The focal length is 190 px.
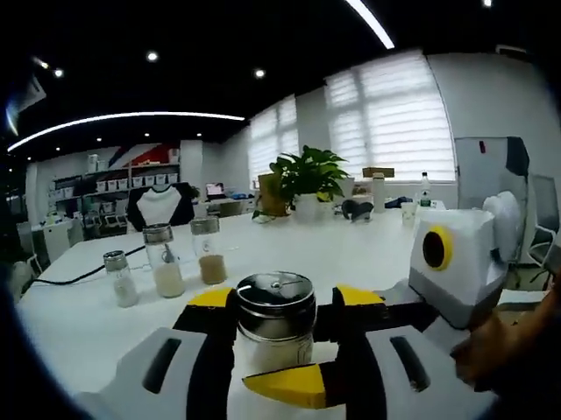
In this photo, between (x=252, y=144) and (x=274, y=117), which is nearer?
(x=274, y=117)

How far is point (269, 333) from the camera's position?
0.082 m

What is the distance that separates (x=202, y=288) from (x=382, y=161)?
7.675 feet

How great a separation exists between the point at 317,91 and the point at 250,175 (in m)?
2.485

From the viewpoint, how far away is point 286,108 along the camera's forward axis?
10.289 feet

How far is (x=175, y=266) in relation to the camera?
258 mm

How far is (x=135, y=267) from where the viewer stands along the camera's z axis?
1.105ft

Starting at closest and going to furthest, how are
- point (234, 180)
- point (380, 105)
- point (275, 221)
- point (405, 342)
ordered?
1. point (405, 342)
2. point (275, 221)
3. point (380, 105)
4. point (234, 180)

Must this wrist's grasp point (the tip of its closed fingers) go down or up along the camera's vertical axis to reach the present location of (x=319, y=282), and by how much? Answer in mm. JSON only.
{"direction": "down", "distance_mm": 80}

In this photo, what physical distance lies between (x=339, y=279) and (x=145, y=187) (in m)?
1.230

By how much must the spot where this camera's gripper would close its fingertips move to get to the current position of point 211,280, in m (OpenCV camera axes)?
(-0.135, 0.082, 0.178)

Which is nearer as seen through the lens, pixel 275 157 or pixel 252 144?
pixel 275 157

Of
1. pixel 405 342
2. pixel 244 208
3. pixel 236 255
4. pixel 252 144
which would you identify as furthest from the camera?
pixel 252 144

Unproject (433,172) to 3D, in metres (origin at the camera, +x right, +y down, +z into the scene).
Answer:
(1.667, -0.404, 1.581)

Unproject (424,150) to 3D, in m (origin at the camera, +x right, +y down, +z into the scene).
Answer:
(1.589, -0.672, 1.611)

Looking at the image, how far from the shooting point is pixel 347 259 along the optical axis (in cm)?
39.0

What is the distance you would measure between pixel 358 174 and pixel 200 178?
13.719ft

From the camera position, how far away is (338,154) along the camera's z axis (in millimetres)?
2495

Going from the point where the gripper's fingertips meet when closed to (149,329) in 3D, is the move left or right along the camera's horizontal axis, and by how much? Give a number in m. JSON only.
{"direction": "left", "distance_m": 0.181}

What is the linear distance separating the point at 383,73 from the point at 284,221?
2.428m

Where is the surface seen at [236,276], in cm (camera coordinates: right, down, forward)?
(-10.1, 13.6, 34.4)

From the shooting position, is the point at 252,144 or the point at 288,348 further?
the point at 252,144

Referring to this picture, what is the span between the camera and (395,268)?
31.0 centimetres

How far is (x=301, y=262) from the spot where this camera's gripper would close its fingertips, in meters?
0.285

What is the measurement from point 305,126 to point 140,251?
9.652 ft

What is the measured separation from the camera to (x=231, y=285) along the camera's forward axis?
0.990ft

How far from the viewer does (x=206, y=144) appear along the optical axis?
4891 mm
